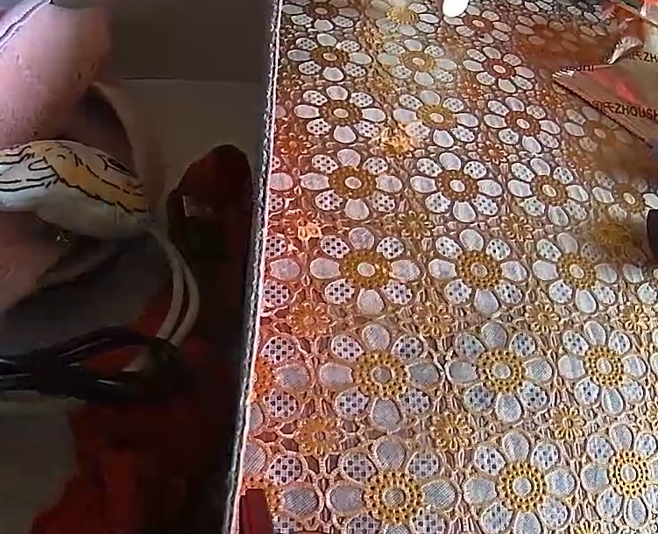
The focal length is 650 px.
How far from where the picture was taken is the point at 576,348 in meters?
0.226

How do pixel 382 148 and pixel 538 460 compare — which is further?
pixel 382 148

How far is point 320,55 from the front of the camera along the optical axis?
30.6 cm

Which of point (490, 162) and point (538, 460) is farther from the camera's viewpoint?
point (490, 162)

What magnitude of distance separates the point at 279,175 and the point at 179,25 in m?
0.084

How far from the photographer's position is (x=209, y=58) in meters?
0.281

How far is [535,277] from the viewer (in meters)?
0.242

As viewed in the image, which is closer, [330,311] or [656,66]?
[330,311]

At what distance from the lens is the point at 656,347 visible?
0.231 metres

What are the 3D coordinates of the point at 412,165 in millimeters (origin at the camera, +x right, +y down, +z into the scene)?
(35, -42, 269)

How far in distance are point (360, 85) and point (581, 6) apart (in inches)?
7.94

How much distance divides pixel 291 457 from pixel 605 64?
0.291m

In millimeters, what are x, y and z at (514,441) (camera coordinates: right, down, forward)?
(60, 54, 200)

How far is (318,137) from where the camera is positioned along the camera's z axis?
0.270 meters

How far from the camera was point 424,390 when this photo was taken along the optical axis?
207 mm

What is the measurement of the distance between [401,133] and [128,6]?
0.128 meters

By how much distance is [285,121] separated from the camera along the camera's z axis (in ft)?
0.900
